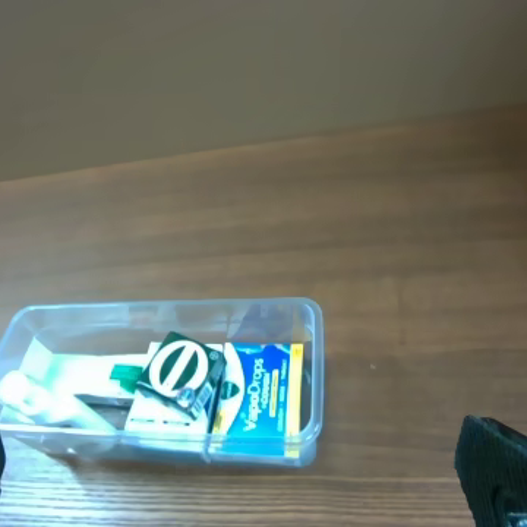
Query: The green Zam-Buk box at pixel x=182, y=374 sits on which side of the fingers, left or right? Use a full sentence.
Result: The lateral correction needed for the green Zam-Buk box at pixel x=182, y=374 is to the left.
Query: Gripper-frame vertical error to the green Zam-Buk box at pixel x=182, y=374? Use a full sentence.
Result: The up/down move of the end effector in its own frame that lines it up with the green Zam-Buk box at pixel x=182, y=374 is 8.0in down.
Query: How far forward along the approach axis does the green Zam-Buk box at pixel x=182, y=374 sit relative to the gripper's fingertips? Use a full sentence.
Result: The axial distance from the jaws to the green Zam-Buk box at pixel x=182, y=374 is 11.1in.
